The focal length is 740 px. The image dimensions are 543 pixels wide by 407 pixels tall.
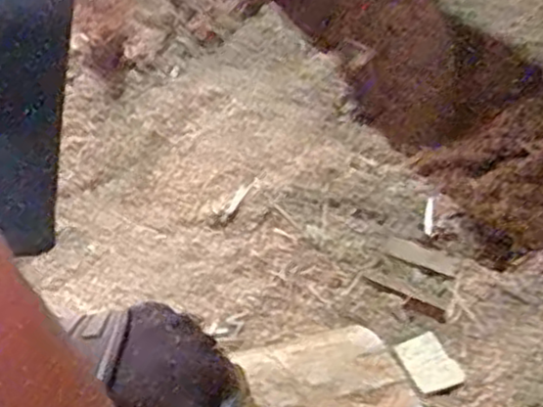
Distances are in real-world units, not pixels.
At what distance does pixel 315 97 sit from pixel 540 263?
251mm

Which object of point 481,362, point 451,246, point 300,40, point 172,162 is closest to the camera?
point 481,362

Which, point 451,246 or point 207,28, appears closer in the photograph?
point 451,246

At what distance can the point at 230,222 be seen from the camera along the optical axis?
604 mm

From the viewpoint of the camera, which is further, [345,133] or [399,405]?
[345,133]

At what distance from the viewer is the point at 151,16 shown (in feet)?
2.511

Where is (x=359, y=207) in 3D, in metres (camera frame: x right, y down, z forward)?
(0.069, 0.004, 0.606)

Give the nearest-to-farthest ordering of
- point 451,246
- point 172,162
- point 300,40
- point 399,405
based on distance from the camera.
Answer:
1. point 399,405
2. point 451,246
3. point 172,162
4. point 300,40

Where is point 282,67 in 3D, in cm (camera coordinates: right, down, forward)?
(0.9, -13.2, 74.1)

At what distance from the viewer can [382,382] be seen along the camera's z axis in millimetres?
464

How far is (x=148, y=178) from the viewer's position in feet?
2.154

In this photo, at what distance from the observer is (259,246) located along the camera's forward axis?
580 millimetres

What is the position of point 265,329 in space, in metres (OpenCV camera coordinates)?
(-0.005, 0.091, 0.538)

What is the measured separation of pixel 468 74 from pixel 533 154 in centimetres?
20.3

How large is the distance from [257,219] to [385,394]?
0.190m

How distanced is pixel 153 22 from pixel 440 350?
1.443 feet

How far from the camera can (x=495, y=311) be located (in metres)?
0.550

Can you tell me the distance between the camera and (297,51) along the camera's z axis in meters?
0.749

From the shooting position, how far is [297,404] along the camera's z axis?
17.73 inches

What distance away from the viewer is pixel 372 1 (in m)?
0.843

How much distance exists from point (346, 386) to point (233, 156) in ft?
0.863

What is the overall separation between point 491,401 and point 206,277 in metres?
0.221

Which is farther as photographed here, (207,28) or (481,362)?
(207,28)
